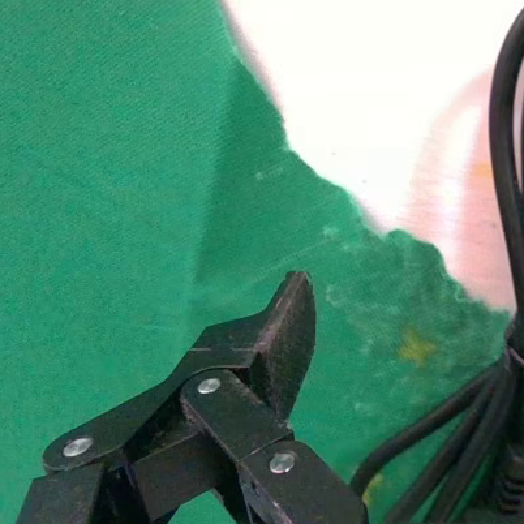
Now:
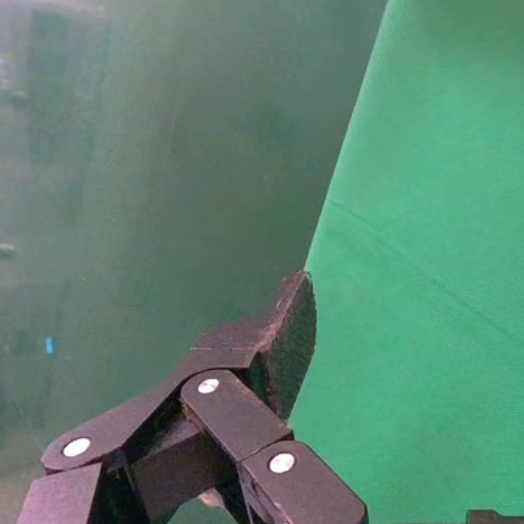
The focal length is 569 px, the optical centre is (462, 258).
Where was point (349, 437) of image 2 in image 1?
out of view
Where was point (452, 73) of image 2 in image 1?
out of view
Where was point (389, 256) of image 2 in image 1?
out of view
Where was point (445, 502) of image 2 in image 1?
out of view
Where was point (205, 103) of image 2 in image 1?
out of view
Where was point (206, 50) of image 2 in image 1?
out of view
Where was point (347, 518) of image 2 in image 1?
on the gripper
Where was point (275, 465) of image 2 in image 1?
on the gripper
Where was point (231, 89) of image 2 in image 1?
out of view
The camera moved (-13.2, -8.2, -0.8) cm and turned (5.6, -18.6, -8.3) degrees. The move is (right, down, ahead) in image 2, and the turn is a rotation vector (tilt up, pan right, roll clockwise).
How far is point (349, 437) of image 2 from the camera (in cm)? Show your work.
Match in image 1: out of view, so can't triangulate
Depth by eye ≈ 35.3 cm
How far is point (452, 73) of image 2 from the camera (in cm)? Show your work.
Match in image 1: out of view, so can't triangulate
Depth by eye ≈ 27.6 cm
